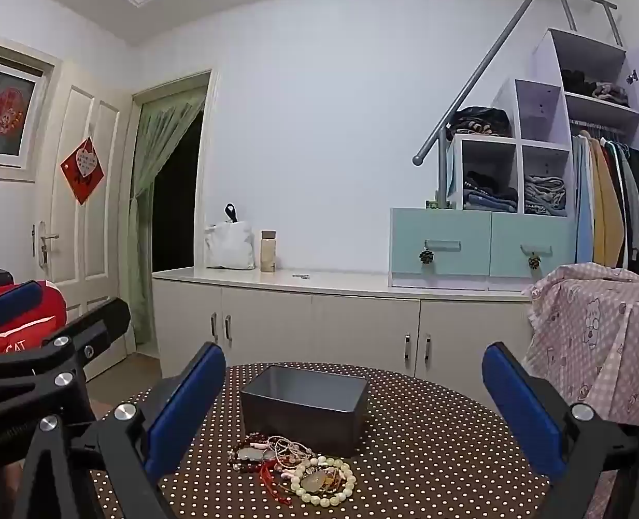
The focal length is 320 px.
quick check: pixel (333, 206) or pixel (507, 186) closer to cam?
Pixel (507, 186).

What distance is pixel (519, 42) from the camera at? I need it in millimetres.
1206 millimetres.

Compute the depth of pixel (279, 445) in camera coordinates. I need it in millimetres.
328 millimetres.

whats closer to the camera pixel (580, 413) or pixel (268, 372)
Pixel (580, 413).

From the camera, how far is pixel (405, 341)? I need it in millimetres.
1029 millimetres.

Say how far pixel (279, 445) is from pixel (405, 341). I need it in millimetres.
780 millimetres.

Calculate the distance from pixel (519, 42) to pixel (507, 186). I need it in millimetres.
963 millimetres.

